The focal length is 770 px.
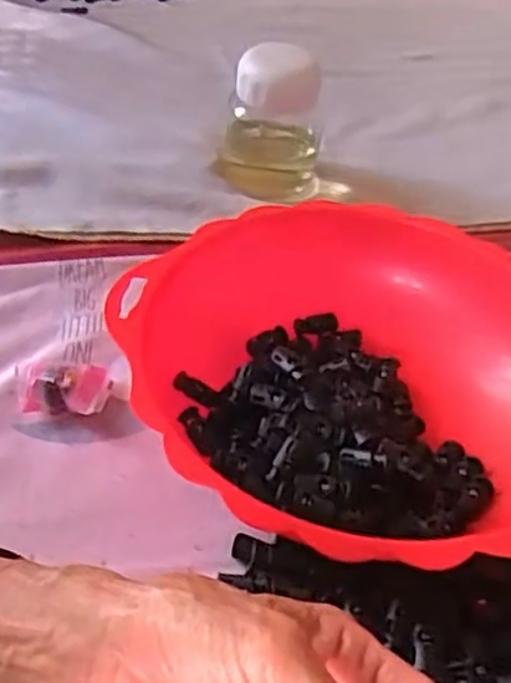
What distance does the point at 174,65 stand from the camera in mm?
754

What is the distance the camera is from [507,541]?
1.111 ft

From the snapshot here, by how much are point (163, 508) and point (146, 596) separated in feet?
0.466

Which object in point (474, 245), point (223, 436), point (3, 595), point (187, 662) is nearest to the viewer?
point (187, 662)

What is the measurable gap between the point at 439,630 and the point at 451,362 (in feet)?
0.519

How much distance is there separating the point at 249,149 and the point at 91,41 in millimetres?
261

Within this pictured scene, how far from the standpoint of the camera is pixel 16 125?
0.650 m

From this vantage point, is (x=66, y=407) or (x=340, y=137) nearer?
(x=66, y=407)

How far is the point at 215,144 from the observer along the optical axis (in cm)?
64.0

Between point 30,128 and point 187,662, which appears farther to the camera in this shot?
point 30,128

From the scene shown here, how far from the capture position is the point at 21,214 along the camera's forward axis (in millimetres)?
564

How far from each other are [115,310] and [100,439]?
78mm

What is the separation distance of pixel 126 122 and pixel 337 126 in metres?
0.194

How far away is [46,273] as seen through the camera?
51.9 cm

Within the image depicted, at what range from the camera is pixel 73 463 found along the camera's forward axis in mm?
423

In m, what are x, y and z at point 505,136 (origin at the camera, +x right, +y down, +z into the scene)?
(0.224, -0.186, 0.714)

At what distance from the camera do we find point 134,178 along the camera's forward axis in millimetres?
599

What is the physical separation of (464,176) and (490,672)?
1.468 feet

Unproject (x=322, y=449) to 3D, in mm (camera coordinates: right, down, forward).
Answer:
(33, 54, 393)

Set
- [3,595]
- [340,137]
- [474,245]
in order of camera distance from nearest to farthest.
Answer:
1. [3,595]
2. [474,245]
3. [340,137]

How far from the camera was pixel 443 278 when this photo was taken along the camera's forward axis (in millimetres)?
470

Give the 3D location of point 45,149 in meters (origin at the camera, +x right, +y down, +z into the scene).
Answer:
(-0.175, -0.159, 0.624)

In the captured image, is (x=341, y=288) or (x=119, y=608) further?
(x=341, y=288)
